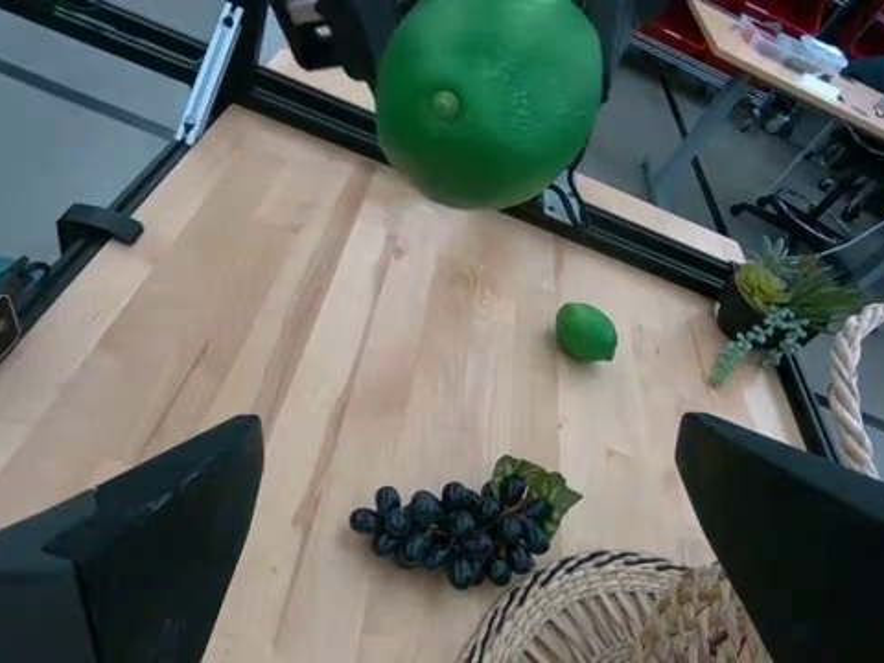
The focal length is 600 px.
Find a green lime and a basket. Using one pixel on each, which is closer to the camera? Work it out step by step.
Green lime: pixel (488, 76), depth ≈ 14.7 cm
Basket: pixel (612, 606), depth ≈ 42.3 cm
Depths: 14.7 < 42.3
Closer: green lime
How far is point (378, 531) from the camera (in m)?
0.379
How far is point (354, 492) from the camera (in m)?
0.416
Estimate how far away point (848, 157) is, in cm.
282.0
